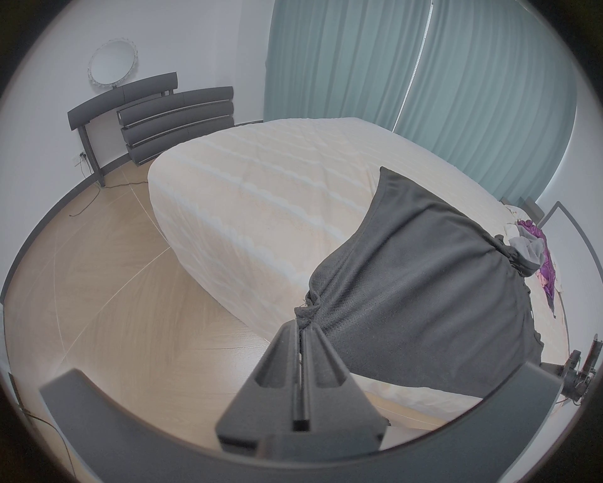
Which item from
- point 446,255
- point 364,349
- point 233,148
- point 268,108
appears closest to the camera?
point 364,349

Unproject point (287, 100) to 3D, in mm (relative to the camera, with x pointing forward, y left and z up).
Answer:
(1550, 162, 1674)

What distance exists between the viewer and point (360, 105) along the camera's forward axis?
1.225m

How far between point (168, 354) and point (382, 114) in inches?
82.95

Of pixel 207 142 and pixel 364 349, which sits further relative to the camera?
pixel 207 142

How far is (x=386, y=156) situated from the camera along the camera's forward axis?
46.2 centimetres

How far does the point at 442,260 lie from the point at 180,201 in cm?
41.1

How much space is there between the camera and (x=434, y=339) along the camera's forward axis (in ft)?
0.422

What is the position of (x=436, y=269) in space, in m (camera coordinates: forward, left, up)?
(0.171, -0.175, -0.036)

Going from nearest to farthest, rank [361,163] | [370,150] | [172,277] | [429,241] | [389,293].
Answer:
[389,293]
[429,241]
[361,163]
[370,150]
[172,277]

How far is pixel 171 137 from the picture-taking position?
1130mm

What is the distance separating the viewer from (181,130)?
3.841ft

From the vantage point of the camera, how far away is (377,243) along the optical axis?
0.184 meters

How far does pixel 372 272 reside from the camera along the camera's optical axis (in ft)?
0.528

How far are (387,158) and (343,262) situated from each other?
459 mm

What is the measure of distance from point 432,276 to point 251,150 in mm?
397

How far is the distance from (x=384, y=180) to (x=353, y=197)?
123 millimetres

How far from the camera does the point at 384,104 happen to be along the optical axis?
110.2 centimetres

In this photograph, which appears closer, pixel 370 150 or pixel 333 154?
pixel 333 154

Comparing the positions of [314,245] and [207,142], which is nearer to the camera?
[314,245]

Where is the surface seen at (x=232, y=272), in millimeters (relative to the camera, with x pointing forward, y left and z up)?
(232, 103, -46)

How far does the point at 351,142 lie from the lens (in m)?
0.482

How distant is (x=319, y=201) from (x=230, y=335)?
495 millimetres
